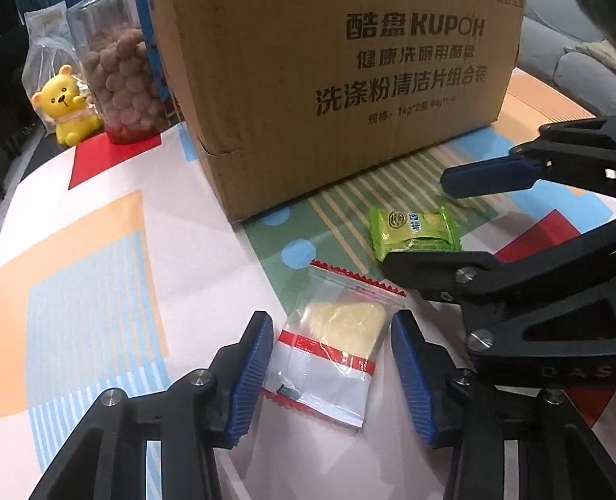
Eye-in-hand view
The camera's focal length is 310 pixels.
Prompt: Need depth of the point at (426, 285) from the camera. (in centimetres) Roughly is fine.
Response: I'd say 11 centimetres.

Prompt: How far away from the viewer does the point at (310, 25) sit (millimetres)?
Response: I'd say 100 millimetres.

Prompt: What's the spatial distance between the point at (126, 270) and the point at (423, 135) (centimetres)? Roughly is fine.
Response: Around 20 centimetres.

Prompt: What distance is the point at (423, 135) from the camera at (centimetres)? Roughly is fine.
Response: Close to 18 centimetres.

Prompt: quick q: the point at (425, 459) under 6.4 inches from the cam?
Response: Yes

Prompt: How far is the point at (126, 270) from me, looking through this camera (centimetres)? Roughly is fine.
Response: Looks like 15 centimetres.

